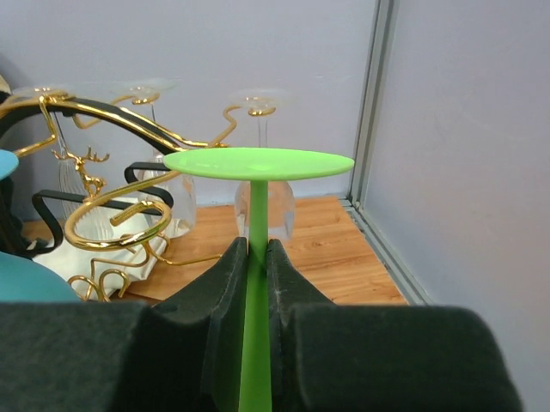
Guess how far point (299,190) is from the lens. [cm] Round it.
73
Tell me how far into the scene point (64,62) sits, measured from the camera. [cm] Round it.
53
Pick the farther one: point (388,71) or point (70,348).
point (388,71)
Checking: how far is point (416,45) from my camera right now in cm? Round it.
50
Measure point (416,45) to point (64,62), straight line. [cm] Round it.
55
What's the distance to point (118,72) from the camera position in cm? Round it.
55
